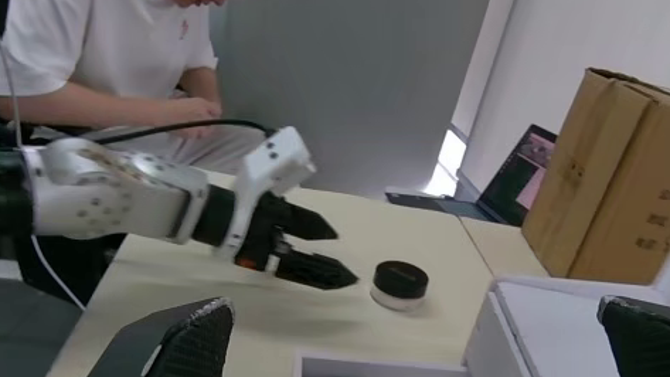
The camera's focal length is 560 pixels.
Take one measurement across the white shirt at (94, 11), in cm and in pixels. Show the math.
Actual size ≈ 38.4 cm
Opposite edges: (9, 10), (208, 14)
Size in pixels = √((208 - 9)² + (14 - 10)²) = 199 px
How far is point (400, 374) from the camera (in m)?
0.367
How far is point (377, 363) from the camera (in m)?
0.362
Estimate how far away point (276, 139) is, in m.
0.463
